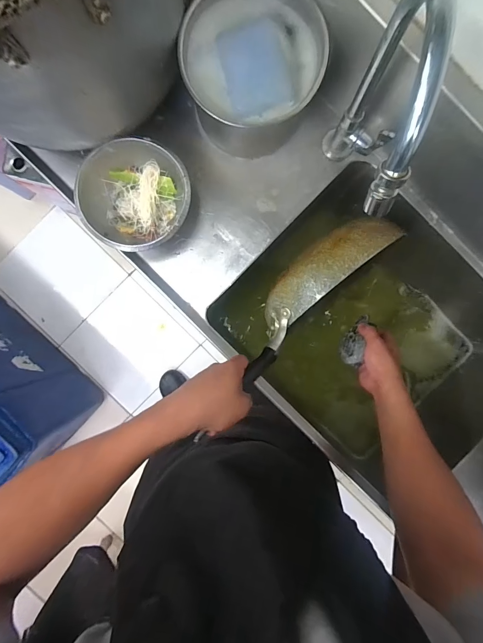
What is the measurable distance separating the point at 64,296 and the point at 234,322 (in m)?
0.937

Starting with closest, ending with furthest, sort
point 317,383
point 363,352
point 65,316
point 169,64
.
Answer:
point 169,64, point 363,352, point 317,383, point 65,316

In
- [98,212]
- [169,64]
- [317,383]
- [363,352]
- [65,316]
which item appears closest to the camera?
[169,64]

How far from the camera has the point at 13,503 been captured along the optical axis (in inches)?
11.22

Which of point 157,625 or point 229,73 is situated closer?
point 157,625

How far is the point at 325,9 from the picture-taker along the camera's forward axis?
1.301ft

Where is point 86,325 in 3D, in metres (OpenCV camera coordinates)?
(-0.627, 0.018, 1.318)

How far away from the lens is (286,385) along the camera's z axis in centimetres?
71.2

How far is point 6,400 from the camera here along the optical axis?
848mm

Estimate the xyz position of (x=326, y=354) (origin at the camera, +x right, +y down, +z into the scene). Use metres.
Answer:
(0.180, 0.070, 0.688)

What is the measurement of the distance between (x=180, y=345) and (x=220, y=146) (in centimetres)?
98.1

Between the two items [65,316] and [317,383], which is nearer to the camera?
[317,383]

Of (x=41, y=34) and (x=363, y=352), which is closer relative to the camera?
(x=41, y=34)

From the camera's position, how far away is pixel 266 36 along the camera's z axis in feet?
1.254

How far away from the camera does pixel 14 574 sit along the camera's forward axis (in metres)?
0.272

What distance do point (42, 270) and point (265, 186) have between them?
3.710ft

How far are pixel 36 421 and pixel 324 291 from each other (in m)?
0.843

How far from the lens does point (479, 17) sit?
1.069ft

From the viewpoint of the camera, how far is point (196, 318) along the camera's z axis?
50.4 centimetres

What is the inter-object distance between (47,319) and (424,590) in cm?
139.5

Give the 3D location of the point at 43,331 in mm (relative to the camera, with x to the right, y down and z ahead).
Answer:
(-767, 38, 1264)

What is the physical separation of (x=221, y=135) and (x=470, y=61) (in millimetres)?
306

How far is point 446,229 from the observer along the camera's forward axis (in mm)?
502
